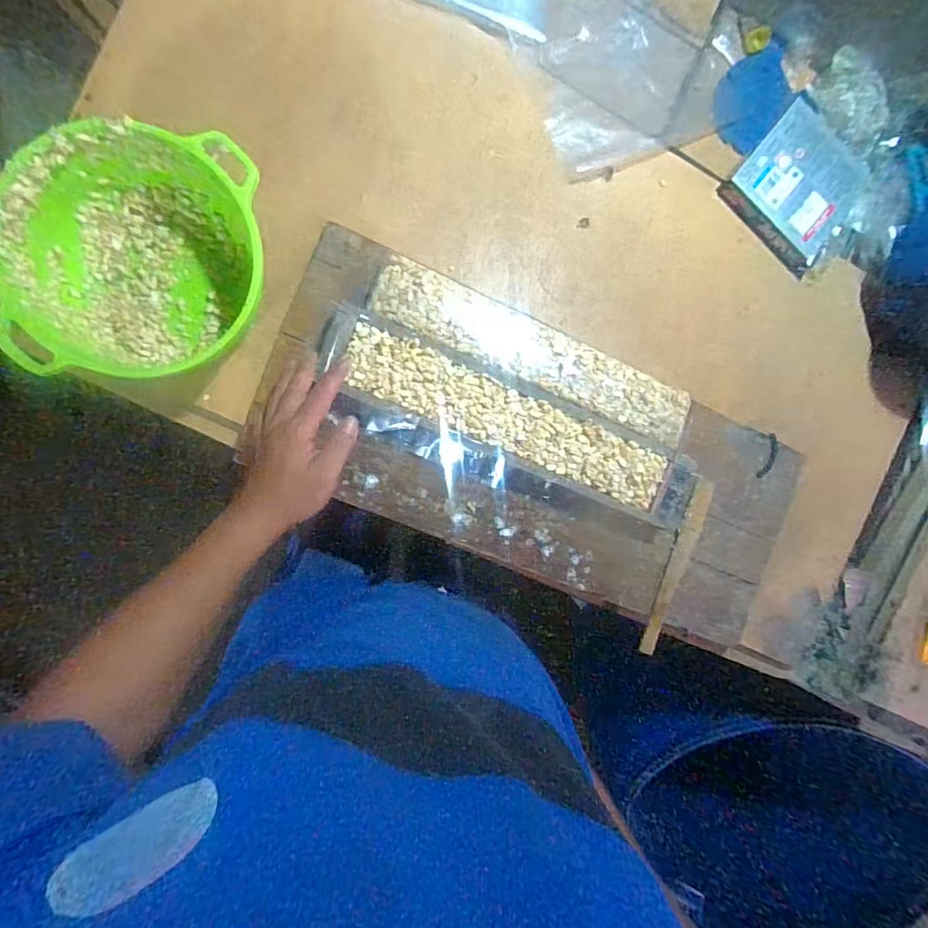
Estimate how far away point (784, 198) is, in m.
0.58
